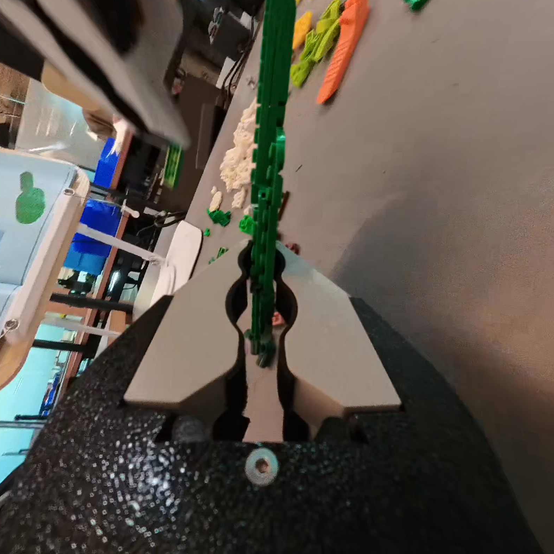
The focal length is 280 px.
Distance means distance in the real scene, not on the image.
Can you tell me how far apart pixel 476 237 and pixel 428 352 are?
0.149 feet

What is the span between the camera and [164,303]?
3.53 inches

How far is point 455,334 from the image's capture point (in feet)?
0.34

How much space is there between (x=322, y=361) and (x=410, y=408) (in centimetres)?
2.1

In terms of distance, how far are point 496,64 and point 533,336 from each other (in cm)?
10.7

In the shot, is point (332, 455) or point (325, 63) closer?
point (332, 455)

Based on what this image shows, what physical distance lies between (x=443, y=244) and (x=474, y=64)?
0.08 meters

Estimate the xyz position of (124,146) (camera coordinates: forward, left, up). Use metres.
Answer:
(1.397, 0.798, 0.674)

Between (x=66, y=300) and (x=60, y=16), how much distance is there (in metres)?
0.65

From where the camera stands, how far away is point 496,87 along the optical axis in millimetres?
115

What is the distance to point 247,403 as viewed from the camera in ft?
0.63

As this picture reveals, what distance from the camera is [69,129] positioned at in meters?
2.99

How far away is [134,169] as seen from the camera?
58.93 inches

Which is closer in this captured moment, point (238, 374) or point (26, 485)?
point (26, 485)

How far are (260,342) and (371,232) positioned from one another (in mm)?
78

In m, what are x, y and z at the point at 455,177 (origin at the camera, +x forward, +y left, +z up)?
(0.119, -0.071, 0.040)

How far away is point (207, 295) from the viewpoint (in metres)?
0.09

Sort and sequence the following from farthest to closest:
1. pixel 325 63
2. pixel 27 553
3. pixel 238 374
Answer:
1. pixel 325 63
2. pixel 238 374
3. pixel 27 553

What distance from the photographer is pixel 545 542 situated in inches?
3.02

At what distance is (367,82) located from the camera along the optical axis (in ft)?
0.59

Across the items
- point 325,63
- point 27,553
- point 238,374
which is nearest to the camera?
point 27,553

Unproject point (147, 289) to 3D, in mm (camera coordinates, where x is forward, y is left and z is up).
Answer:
(584, 278, -27)
